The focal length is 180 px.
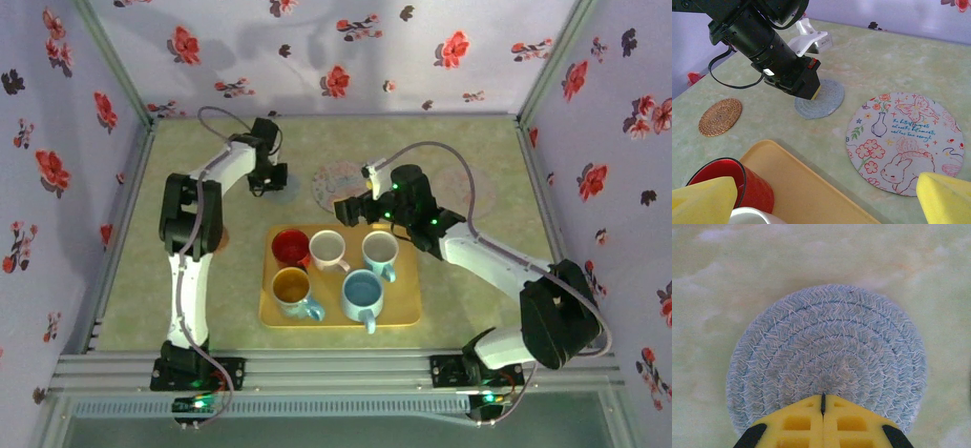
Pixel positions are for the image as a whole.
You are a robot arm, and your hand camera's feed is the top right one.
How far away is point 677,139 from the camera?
415 mm

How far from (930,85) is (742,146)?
0.377m

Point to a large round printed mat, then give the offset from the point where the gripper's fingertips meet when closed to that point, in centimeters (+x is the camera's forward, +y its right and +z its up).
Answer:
[905, 140], offset (19.1, 12.8, -0.7)

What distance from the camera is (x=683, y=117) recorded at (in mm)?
459

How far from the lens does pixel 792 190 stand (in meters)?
0.277

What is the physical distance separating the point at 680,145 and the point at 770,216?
346 mm

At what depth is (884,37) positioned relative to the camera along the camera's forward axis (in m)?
0.457

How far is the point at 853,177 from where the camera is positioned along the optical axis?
0.270m

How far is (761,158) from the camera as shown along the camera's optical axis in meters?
0.324

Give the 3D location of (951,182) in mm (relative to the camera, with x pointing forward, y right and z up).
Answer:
(77, 55, -30)

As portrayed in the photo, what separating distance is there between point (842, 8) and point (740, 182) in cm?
52.8

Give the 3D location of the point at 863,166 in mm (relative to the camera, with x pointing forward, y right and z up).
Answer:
(275, 62, -83)

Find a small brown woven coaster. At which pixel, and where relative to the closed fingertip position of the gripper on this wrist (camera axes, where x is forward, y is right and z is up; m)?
[720,116], offset (0.329, -0.241, 0.026)

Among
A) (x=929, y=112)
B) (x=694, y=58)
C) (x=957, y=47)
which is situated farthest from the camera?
(x=694, y=58)

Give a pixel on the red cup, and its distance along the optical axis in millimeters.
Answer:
(758, 190), 231 millimeters

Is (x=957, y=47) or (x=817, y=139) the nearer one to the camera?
(x=817, y=139)

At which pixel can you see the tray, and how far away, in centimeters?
(807,196), 26.6 centimeters

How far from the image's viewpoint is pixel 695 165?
1.171 ft

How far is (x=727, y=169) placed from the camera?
254 mm

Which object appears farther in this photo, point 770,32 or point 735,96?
point 735,96

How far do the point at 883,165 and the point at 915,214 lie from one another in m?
0.070
